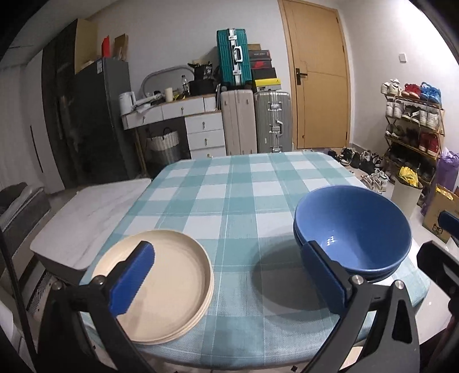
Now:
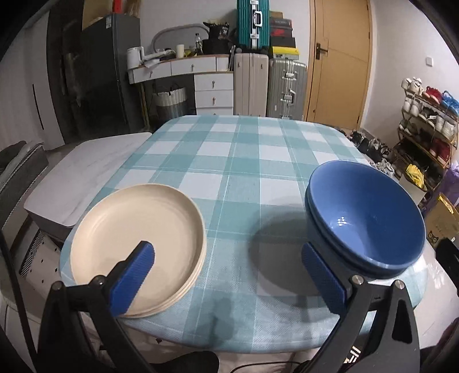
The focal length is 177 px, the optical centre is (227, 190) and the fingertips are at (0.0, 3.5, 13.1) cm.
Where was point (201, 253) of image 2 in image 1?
[209, 285]
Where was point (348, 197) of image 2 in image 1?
[336, 218]
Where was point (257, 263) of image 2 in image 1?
[261, 289]
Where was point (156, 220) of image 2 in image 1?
[166, 261]
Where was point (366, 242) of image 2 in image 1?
[358, 253]
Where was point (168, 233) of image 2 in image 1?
[179, 271]
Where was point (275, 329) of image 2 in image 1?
[283, 342]
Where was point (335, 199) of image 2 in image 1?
[323, 222]
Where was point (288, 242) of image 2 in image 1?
[287, 266]
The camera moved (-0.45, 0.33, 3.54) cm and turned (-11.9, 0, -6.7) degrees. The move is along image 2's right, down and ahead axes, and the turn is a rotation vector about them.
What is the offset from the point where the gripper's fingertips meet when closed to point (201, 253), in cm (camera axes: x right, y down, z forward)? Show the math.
In image 1: (209, 285)
Lens distortion: too large to triangulate
Estimated depth ≈ 18.9 cm
Right of the camera ≈ -3.0 cm
Down from the camera ≈ 7.1 cm
From the fingertips = (right, down, depth) − fingertips = (-3.0, 7.1, 18.9) − (0.0, 3.5, 13.1) = (-3.0, 3.6, 5.8) cm
Between the fingers? no
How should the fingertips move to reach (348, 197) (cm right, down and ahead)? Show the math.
In image 1: (336, 218)
Lens distortion: too large to triangulate
Estimated depth ≈ 21.8 cm
Right of the camera ≈ 18.0 cm
Down from the camera ≈ 1.1 cm
From the fingertips = (right, down, depth) − fingertips = (18.0, 1.1, 21.8) − (0.0, 3.5, 13.1) = (18.0, -2.4, 8.7) cm
Between the fingers? no
